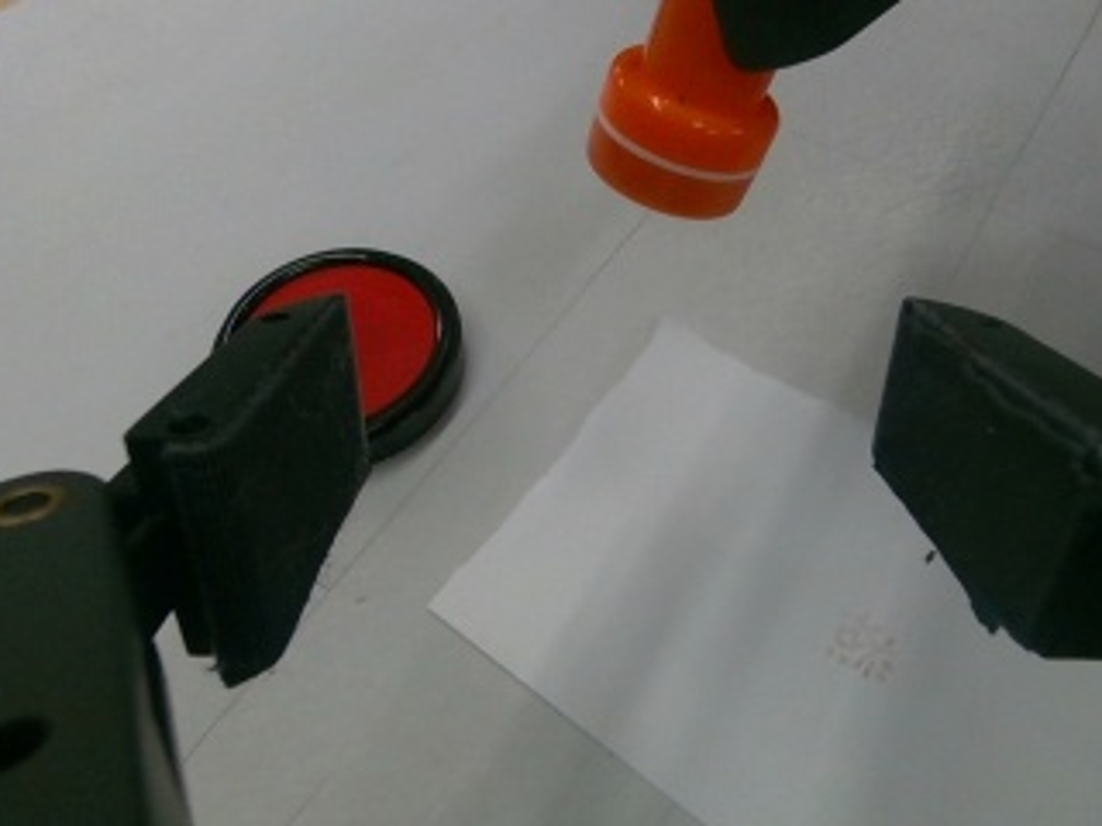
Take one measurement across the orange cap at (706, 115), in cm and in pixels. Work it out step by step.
True size ≈ 2.4 cm
Endpoints: (612, 72), (765, 143)
Size in the image = √((765 − 612)² + (143 − 72)²) = 169 px
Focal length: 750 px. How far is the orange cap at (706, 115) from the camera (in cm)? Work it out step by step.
Depth = focal length × true size ÷ size in the image = 750 × 2.4 ÷ 169 = 10.7 cm
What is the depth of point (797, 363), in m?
0.213
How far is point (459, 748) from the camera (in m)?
0.162
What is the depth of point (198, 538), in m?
0.070
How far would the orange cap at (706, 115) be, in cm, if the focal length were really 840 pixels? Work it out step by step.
Depth = focal length × true size ÷ size in the image = 840 × 2.4 ÷ 169 = 11.9 cm
